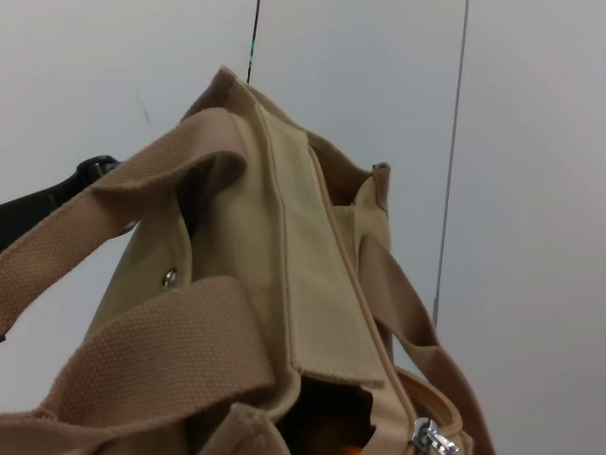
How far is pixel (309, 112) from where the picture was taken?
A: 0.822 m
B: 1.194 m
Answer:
A
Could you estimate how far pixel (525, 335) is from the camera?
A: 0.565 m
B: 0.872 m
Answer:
A
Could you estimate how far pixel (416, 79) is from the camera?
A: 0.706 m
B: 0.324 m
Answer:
A
